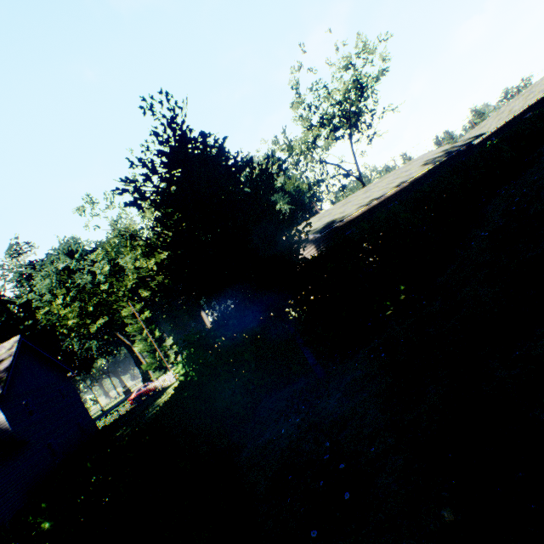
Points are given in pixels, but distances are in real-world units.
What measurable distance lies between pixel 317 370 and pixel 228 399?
2.74 m

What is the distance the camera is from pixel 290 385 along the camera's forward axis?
29.7ft

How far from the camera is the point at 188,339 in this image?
321 inches

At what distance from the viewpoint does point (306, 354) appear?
800 centimetres

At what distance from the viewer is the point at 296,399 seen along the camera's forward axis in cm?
774

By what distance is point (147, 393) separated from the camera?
3300 cm

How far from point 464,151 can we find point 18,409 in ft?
141

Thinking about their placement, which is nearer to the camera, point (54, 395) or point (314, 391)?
point (314, 391)

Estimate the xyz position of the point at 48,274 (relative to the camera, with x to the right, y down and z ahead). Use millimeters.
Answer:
(-41712, 554, 50656)

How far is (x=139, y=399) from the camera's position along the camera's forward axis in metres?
35.2

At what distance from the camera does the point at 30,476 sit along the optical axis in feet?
55.5

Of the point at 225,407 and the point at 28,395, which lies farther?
the point at 28,395

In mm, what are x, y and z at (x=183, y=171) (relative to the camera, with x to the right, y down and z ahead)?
(-2535, -2874, 7762)

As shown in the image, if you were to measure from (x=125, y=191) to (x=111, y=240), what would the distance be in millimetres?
25580

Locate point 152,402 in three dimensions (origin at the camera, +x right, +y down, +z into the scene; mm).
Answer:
(-11601, 12674, 26422)

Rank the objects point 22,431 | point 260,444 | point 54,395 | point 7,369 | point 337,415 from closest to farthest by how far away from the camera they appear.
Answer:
point 337,415 < point 260,444 < point 22,431 < point 7,369 < point 54,395

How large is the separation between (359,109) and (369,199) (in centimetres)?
2208

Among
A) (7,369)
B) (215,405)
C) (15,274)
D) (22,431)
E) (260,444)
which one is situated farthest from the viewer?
(15,274)

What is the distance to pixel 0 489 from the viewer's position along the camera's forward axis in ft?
48.6

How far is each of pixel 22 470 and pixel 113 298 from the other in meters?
39.4

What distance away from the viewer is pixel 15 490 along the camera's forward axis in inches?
613

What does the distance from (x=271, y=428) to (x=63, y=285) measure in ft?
220

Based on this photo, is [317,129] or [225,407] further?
[317,129]
